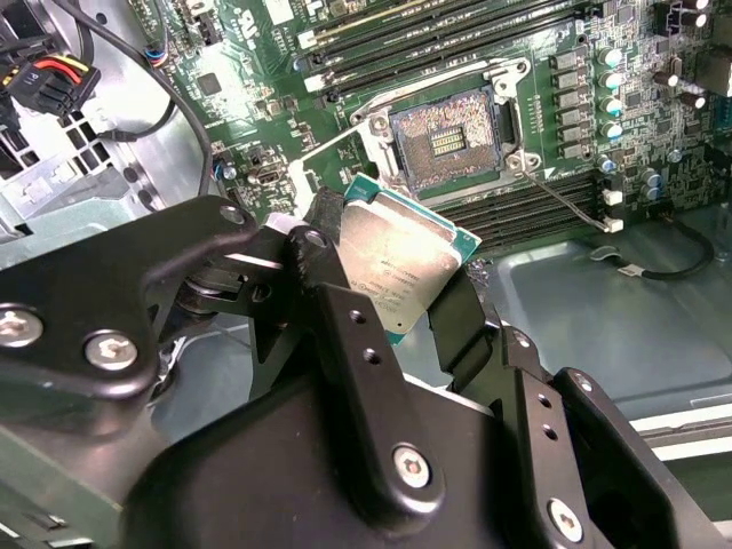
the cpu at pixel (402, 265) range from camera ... 14.7 cm.
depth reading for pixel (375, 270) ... 14.8 cm.
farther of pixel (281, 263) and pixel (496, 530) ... Pixel (281, 263).
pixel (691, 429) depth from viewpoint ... 18.2 cm.
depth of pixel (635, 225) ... 29.7 cm.
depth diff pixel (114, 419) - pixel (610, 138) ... -20.5 cm.
